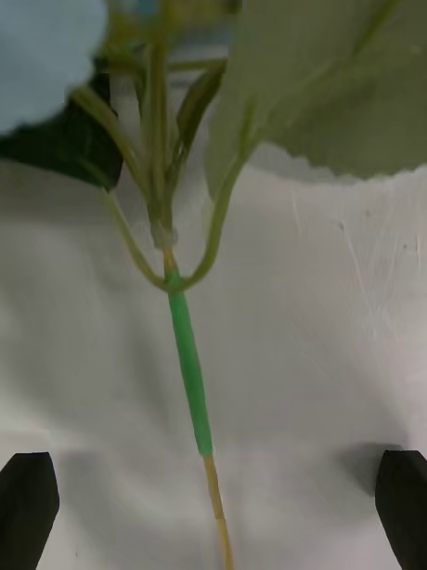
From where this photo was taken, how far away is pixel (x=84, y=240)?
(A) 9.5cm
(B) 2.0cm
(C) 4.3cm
A
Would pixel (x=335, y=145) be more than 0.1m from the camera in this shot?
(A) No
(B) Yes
A
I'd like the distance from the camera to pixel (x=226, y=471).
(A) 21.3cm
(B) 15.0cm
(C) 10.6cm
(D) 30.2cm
C
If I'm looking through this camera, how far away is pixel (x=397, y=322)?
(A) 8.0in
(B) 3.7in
B
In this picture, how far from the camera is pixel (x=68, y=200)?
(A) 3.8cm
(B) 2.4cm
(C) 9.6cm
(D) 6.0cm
C
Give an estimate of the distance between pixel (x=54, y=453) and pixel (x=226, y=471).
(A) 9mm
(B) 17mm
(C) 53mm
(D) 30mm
C
